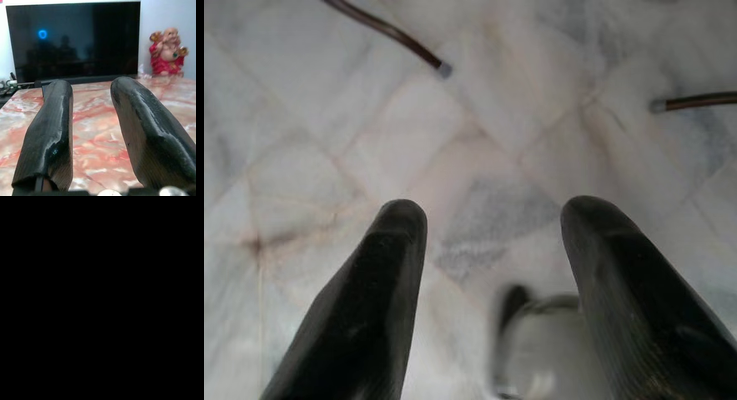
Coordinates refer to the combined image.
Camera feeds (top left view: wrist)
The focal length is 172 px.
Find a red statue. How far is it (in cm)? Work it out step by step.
Position in the image: (169, 51)
Edge pixels: (149, 50), (187, 52)
Apparent span = sqrt((187 - 149)**2 + (52 - 50)**2) = 38 px
Actual span ~ 31.2 cm
Depth = focal length * actual span / apparent span = 172 * 31.2 / 38 = 141.2 cm
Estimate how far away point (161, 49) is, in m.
1.43
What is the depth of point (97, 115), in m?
0.51
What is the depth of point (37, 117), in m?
0.07
